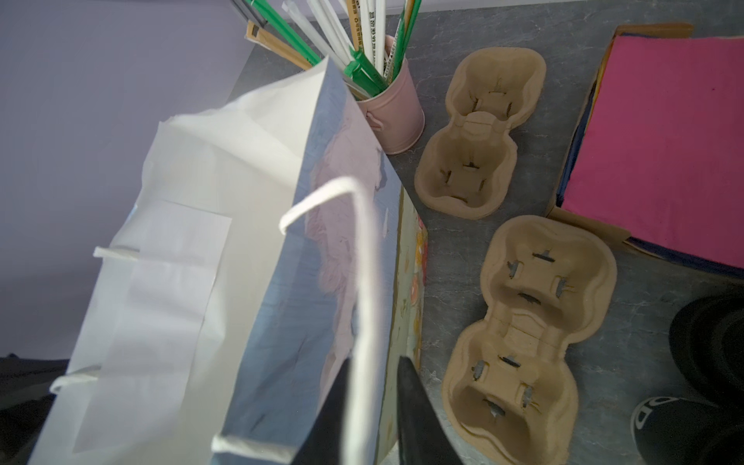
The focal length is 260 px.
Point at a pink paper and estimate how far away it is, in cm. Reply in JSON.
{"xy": [657, 176], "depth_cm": 23.5}
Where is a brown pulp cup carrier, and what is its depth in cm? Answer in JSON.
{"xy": [469, 159], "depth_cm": 33.7}
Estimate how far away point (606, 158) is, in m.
0.251
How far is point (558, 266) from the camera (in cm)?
28.3
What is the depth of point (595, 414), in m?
0.245
